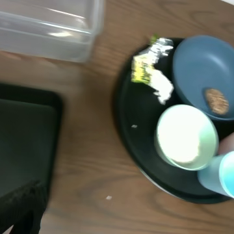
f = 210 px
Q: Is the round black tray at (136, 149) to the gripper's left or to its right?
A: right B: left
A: B
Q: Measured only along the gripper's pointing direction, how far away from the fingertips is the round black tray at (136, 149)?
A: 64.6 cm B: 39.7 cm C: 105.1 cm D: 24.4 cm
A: D
